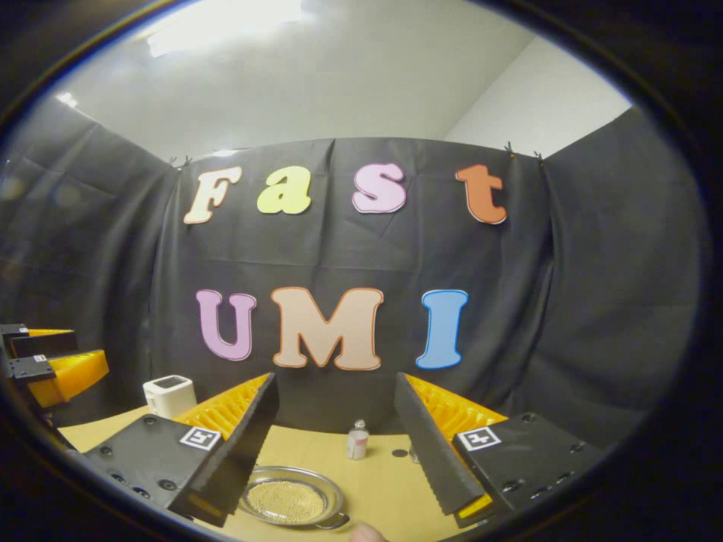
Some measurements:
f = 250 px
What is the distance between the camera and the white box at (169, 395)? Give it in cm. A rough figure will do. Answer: 52 centimeters
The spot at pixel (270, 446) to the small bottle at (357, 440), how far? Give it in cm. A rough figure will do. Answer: 31 centimeters
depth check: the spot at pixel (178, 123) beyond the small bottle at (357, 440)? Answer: yes
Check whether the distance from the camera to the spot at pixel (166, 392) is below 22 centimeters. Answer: no
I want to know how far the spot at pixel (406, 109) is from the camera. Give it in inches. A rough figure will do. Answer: 68 inches
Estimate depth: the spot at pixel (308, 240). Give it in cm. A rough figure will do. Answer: 82 centimeters
